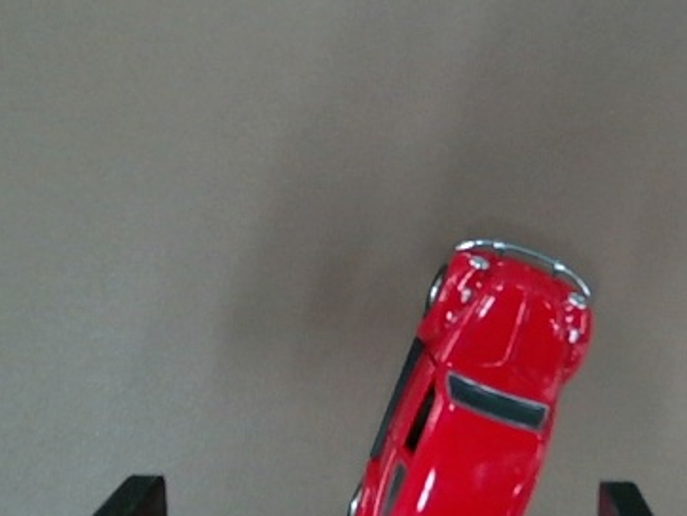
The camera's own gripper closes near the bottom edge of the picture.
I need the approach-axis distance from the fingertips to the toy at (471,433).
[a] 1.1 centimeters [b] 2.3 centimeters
b

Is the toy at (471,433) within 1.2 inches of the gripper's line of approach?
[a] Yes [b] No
a

